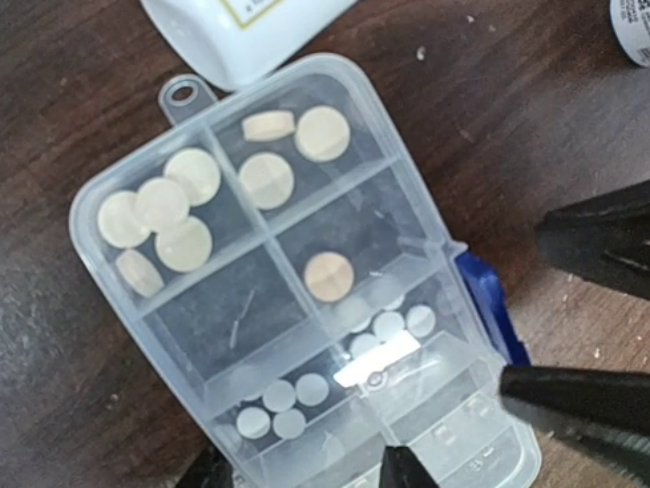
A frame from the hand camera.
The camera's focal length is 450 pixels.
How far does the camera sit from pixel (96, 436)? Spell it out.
Ninety-six millimetres
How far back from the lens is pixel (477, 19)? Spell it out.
One hundred fourteen millimetres
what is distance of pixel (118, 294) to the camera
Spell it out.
Eighty-four millimetres
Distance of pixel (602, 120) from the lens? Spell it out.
One hundred thirty-one millimetres
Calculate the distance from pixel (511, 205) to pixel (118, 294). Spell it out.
One hundred five millimetres
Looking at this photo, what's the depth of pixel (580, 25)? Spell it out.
One hundred twenty-six millimetres
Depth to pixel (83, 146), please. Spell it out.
Ninety millimetres
